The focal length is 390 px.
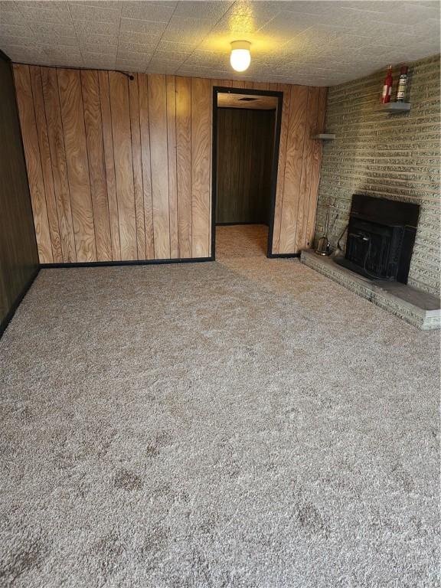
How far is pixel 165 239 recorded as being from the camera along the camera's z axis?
4758 millimetres

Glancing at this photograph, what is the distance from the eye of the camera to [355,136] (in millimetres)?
4234

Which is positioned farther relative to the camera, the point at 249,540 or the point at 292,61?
the point at 292,61

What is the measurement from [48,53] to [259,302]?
112 inches

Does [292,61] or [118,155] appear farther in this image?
[118,155]

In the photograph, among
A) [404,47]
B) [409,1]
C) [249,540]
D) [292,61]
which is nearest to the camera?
[249,540]

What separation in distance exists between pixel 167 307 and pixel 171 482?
1946 millimetres

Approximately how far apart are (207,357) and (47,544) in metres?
1.43

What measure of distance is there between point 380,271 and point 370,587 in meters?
2.98

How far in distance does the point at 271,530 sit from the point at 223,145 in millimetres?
6688

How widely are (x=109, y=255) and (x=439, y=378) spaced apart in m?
3.64

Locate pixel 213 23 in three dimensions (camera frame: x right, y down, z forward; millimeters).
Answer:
(-42, -1744, 2510)

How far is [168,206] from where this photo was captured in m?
4.64

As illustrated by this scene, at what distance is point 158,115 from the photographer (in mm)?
4289

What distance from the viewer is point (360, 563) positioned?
129cm

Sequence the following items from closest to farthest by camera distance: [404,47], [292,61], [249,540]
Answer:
1. [249,540]
2. [404,47]
3. [292,61]

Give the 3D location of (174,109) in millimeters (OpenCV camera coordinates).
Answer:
(-505, -2041, 4316)

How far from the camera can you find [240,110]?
6.98 m

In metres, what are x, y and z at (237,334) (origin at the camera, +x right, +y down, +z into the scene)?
(0.13, 0.30, 2.92)

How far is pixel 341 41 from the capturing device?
2.83 meters

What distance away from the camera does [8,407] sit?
204 cm

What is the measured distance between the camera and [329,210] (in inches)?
189

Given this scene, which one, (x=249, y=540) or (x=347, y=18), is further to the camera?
(x=347, y=18)
